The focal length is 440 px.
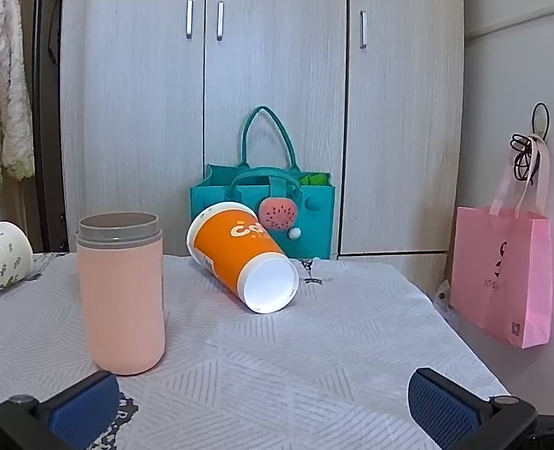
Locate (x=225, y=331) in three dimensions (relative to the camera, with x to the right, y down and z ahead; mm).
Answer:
(-45, 92, 380)

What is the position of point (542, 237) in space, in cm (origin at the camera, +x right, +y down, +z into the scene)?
(49.7, 1.1, 74.2)

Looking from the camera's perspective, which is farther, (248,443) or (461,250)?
(461,250)

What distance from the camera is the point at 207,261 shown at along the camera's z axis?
0.47 m

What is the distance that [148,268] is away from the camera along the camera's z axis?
0.29m

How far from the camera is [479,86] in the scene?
1103 millimetres

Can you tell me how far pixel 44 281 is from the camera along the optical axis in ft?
1.51

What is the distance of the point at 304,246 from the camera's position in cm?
94.1

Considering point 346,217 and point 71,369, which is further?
point 346,217

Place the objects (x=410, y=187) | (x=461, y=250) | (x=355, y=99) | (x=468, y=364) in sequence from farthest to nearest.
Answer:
(x=410, y=187) > (x=355, y=99) > (x=461, y=250) > (x=468, y=364)

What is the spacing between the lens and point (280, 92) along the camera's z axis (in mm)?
1046

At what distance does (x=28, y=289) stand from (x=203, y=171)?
2.155 feet

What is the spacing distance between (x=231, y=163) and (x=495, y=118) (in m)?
0.67

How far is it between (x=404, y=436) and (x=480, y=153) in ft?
3.34

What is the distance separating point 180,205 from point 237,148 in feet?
0.63

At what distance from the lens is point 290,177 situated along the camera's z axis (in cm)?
90.7

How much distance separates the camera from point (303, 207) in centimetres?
90.8
